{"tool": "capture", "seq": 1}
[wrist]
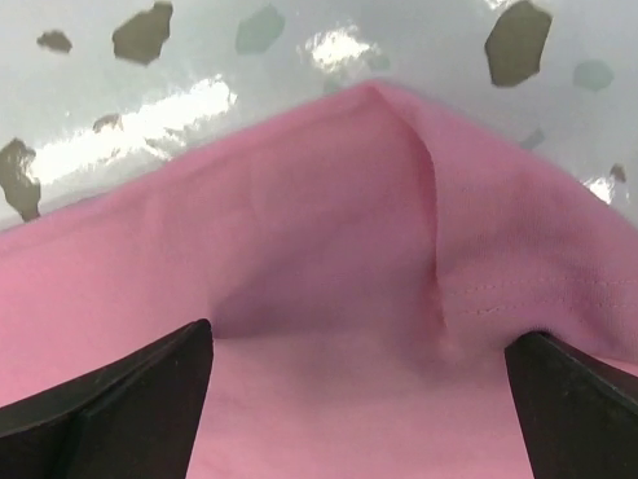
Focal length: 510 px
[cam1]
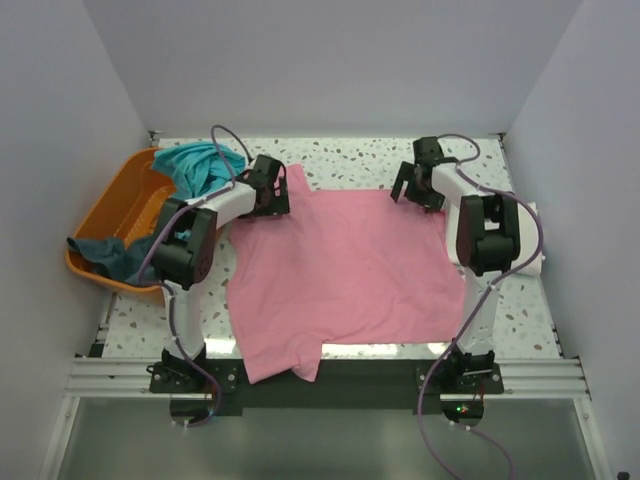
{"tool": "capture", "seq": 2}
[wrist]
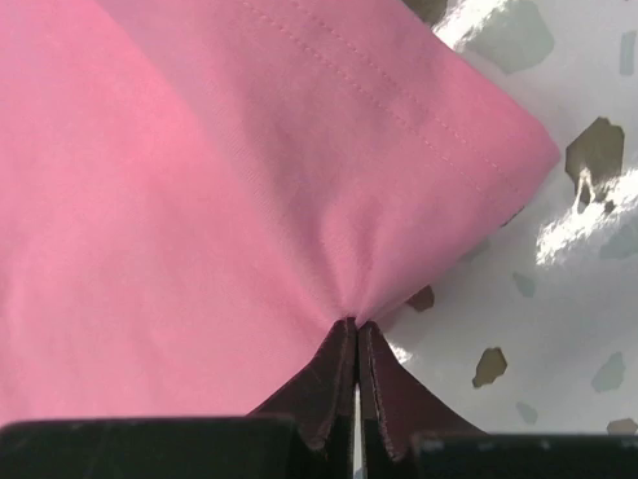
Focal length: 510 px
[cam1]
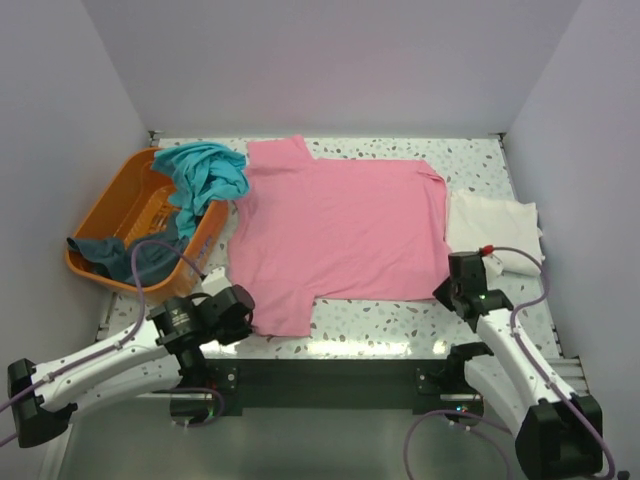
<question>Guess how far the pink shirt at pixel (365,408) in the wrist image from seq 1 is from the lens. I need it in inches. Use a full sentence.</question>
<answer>The range from the camera to the pink shirt at pixel (365,408) in the wrist image from seq 1 is 6.2 in.</answer>
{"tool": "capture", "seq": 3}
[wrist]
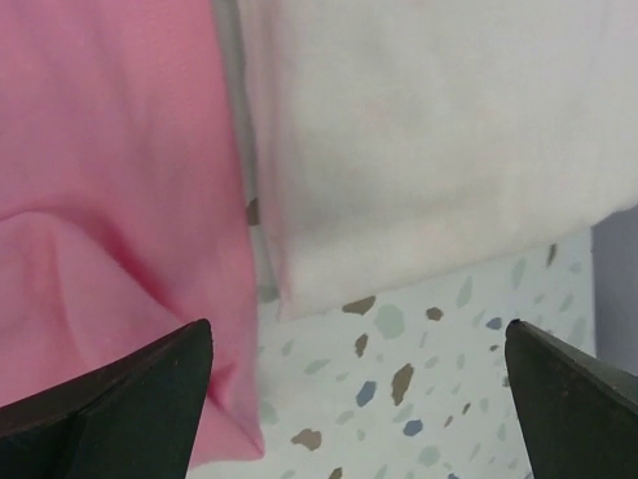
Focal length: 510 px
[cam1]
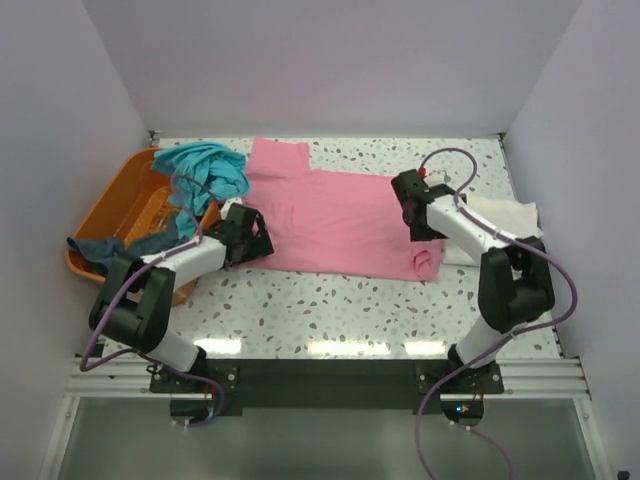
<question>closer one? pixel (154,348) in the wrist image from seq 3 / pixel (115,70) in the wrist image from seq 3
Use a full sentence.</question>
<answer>Of pixel (154,348) in the wrist image from seq 3 and pixel (115,70) in the wrist image from seq 3, the lower depth value goes to pixel (154,348) in the wrist image from seq 3.</answer>
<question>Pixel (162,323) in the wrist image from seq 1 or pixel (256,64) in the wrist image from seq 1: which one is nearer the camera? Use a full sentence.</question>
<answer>Between pixel (162,323) in the wrist image from seq 1 and pixel (256,64) in the wrist image from seq 1, the one closer to the camera is pixel (256,64) in the wrist image from seq 1.</answer>
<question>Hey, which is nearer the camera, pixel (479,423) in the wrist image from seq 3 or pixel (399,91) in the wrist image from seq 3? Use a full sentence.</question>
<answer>Between pixel (479,423) in the wrist image from seq 3 and pixel (399,91) in the wrist image from seq 3, the lens is nearest to pixel (399,91) in the wrist image from seq 3.</answer>
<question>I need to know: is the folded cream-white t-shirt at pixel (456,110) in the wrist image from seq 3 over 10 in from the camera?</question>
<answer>no</answer>
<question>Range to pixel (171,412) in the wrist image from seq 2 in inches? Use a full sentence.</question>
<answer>From the lens, pixel (171,412) in the wrist image from seq 2 is about 7.6 in away.</answer>
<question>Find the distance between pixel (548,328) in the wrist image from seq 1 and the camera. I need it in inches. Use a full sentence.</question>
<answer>Relative to the camera, pixel (548,328) in the wrist image from seq 1 sits at a depth of 5.2 in.</answer>
